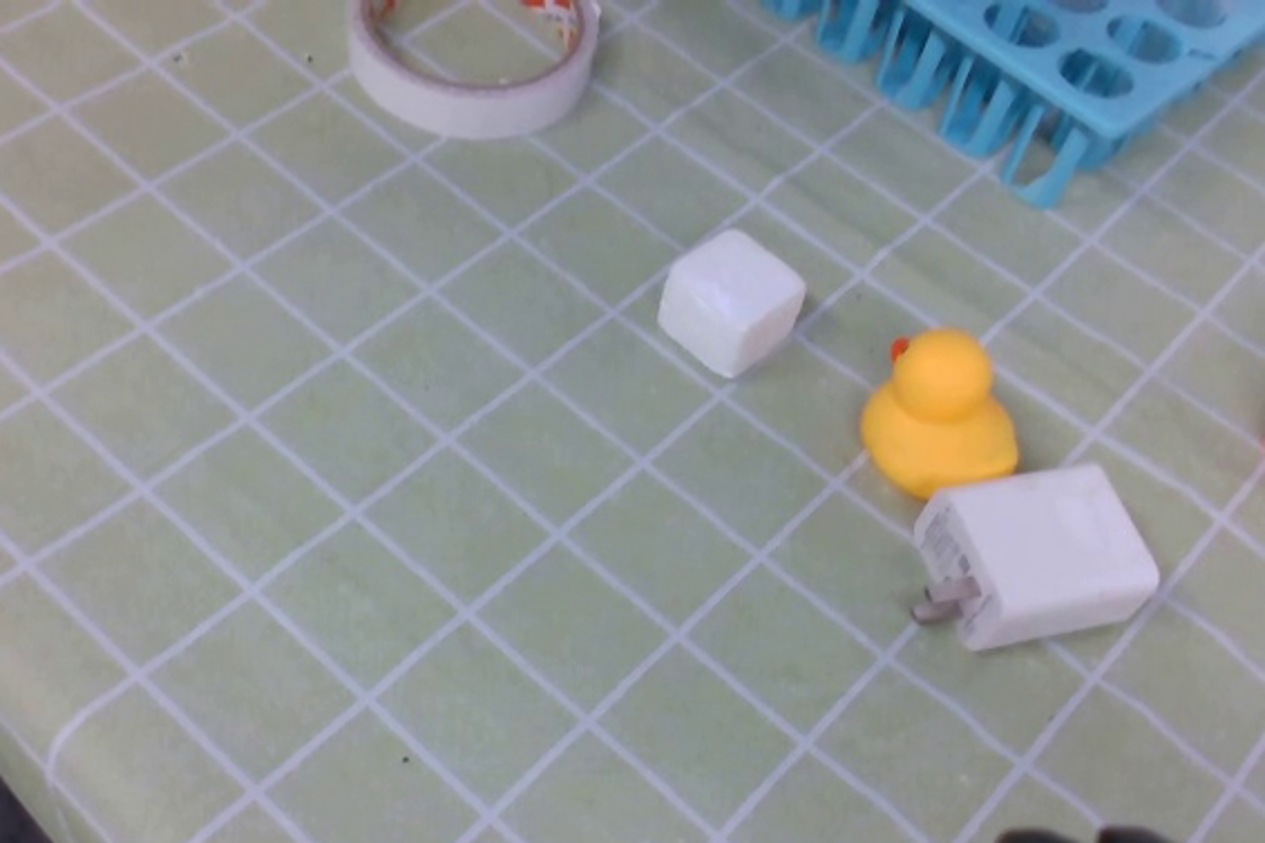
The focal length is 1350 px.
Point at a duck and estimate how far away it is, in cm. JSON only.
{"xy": [939, 430], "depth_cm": 42.8}
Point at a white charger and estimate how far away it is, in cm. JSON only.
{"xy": [1033, 557], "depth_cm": 39.9}
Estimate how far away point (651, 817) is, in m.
0.378
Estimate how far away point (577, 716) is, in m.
0.392
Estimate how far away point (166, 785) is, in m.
0.371
